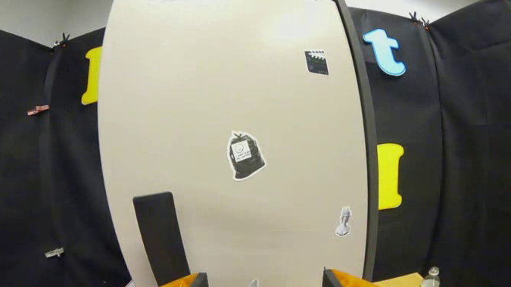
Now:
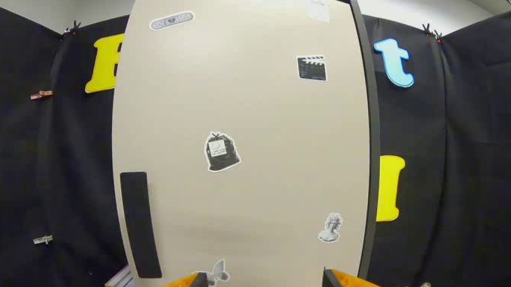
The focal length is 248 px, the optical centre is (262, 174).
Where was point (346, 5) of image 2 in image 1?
[332, 1]
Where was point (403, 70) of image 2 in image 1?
[394, 58]
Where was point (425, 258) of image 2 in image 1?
[432, 243]
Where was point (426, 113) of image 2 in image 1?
[420, 100]
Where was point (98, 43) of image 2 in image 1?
[89, 54]
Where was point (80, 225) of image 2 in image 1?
[90, 235]
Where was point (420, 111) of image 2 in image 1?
[414, 98]
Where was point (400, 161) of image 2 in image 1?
[399, 148]
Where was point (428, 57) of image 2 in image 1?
[418, 44]
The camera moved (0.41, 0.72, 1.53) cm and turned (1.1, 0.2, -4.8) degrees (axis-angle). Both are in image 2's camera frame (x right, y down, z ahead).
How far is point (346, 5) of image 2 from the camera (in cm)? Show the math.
Same point in image 1: (332, 1)
Lens distortion: too large to triangulate
Estimated depth ≈ 28.1 cm
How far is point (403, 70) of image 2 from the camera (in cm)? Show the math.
Same point in image 1: (394, 58)
Lens distortion: too large to triangulate
Estimated depth ≈ 80.2 cm
